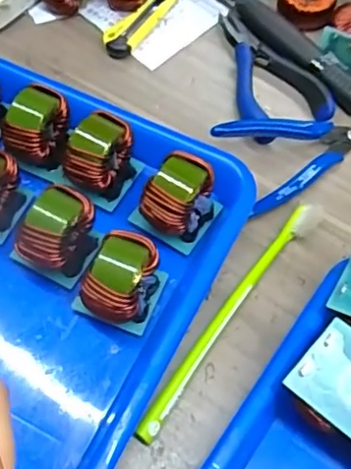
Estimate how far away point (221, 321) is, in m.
0.34
